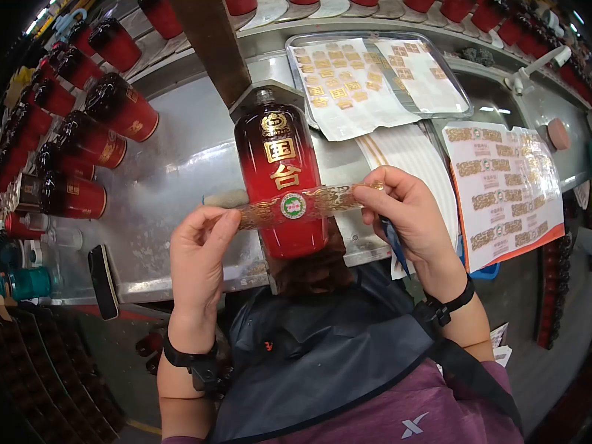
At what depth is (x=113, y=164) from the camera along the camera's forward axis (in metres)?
0.349

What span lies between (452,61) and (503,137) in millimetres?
218

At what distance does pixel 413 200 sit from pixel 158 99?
0.502m

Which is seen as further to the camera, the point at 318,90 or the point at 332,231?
the point at 318,90

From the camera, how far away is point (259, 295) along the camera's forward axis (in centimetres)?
37.6

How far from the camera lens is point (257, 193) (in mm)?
235

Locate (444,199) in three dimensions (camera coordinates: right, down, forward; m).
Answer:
(0.252, -0.039, 0.328)

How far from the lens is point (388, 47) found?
0.353 meters

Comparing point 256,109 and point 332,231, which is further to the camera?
point 332,231

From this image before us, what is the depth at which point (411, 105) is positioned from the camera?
0.335 meters

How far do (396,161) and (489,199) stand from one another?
0.212 meters

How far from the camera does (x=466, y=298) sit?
0.220 meters

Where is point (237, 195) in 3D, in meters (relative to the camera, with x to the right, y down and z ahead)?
(-0.063, -0.028, 0.239)

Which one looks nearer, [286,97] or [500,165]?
[286,97]

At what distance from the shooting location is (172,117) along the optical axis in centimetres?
36.9

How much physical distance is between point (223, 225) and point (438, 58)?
54.0 cm

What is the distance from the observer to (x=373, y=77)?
1.146 ft

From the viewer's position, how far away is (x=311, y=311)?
0.309 meters

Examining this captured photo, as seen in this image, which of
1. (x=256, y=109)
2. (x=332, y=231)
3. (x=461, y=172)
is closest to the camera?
(x=256, y=109)

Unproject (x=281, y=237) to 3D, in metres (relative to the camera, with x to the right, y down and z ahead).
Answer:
(-0.014, 0.016, 0.233)

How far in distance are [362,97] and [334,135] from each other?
0.119 metres

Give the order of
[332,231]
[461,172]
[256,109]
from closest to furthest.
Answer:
[256,109], [332,231], [461,172]

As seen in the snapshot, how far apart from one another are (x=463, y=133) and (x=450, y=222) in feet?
0.589
